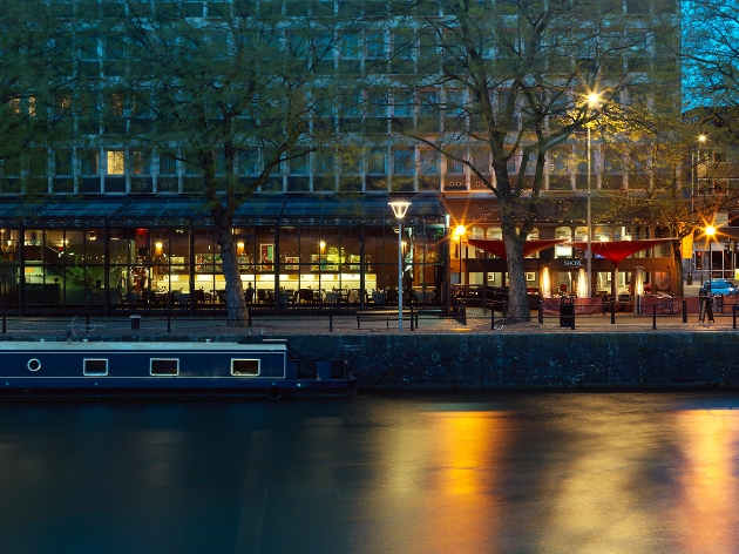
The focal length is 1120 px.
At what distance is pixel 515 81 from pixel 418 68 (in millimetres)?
3240

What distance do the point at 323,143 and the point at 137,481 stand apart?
16694 millimetres

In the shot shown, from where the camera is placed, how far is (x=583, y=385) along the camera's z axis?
33562 millimetres

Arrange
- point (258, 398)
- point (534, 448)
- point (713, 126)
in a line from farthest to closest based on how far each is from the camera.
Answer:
point (713, 126), point (258, 398), point (534, 448)

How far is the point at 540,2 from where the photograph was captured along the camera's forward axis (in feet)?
119

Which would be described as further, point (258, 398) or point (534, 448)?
point (258, 398)

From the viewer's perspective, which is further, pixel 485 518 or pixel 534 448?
pixel 534 448

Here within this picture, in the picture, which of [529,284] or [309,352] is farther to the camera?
[529,284]

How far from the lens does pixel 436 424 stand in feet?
92.4

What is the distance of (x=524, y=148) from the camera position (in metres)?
37.4

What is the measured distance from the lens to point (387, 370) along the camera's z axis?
3319 centimetres

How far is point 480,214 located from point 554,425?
2973cm

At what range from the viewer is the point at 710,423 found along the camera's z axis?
28219 mm

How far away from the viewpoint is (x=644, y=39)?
3697cm

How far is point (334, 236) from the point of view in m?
47.4

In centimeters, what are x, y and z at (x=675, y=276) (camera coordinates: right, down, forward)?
(1400, -3, 5144)

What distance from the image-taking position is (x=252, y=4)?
35.1 m

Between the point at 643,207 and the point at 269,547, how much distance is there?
38.9 meters

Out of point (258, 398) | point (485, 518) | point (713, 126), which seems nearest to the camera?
point (485, 518)

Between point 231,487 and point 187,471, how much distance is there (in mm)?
1714

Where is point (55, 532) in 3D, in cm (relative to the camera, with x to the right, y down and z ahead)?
(-522, 425, 1869)

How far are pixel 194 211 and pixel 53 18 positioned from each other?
14574 millimetres

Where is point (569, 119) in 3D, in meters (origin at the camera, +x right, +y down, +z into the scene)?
(8.14, -6.42, 45.72)
